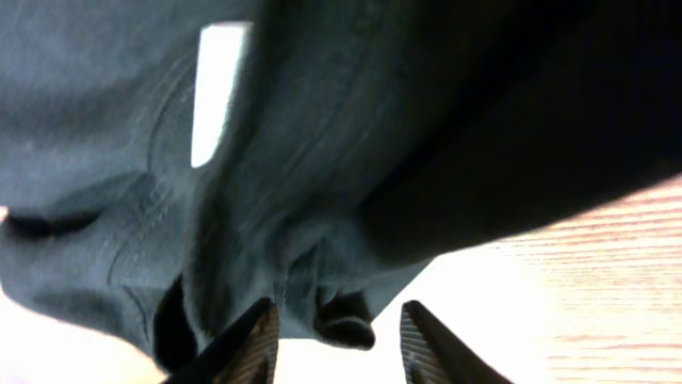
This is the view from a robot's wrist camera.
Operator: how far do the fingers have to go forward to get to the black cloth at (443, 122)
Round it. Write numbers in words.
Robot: four centimetres
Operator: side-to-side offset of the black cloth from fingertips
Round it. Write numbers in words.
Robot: three centimetres to the right
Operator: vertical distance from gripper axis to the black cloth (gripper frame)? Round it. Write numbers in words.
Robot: four centimetres up
